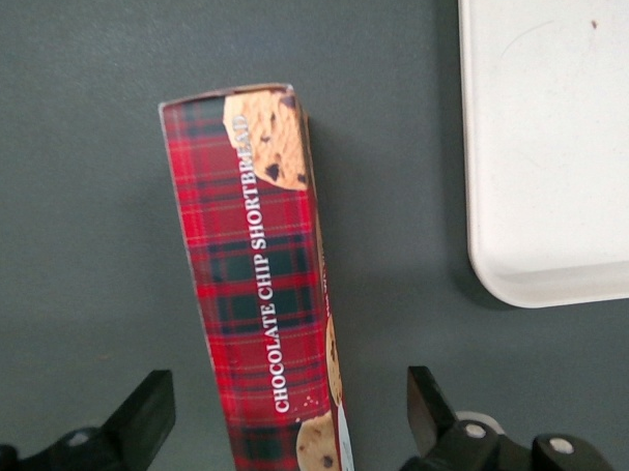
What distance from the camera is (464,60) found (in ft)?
0.63

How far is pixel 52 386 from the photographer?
21.9cm

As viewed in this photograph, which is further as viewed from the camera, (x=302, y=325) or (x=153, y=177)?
(x=153, y=177)

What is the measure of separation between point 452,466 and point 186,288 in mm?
161

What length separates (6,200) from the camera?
201 mm

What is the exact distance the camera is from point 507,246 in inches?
8.28

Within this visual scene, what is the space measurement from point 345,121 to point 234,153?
0.10 meters

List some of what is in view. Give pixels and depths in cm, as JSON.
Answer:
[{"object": "tray", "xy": [552, 141], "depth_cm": 20.2}]

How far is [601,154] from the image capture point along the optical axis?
0.20 metres

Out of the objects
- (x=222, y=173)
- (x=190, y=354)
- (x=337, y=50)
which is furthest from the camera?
(x=190, y=354)

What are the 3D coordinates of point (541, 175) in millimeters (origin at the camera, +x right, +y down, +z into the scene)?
(116, -31, 204)

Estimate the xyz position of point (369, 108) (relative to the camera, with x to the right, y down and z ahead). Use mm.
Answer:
(27, -63, 198)

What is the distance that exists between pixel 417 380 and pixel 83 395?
7.45 inches

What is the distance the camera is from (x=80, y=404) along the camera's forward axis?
221 millimetres

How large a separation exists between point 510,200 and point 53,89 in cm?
23.2

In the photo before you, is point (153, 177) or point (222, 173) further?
point (153, 177)

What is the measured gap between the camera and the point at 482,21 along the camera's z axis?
0.19 meters

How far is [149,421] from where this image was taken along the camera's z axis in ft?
0.41
